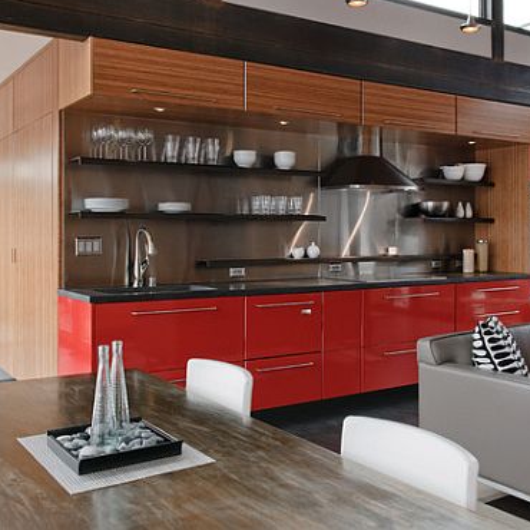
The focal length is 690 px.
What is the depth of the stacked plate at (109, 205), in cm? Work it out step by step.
Edges: (83, 204), (129, 204)
Real size ~ 28.0 cm
Size in the image = 129 - 83 = 46 px
Distance = focal length * real size / size in the image = 690 * 28.0 / 46 = 420.0 cm
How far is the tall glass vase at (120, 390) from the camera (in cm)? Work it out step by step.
Edges: (115, 340), (123, 428)
Real size ~ 20.4 cm
Size in the image = sqrt((123 - 115)**2 + (428 - 340)**2) = 88 px
Distance = focal length * real size / size in the image = 690 * 20.4 / 88 = 160.0 cm
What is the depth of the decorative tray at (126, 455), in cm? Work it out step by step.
Edges: (56, 455), (178, 438)
Real size ~ 27.2 cm
Size in the image = sqrt((178 - 56)**2 + (455 - 438)**2) = 123 px
Distance = focal length * real size / size in the image = 690 * 27.2 / 123 = 152.6 cm
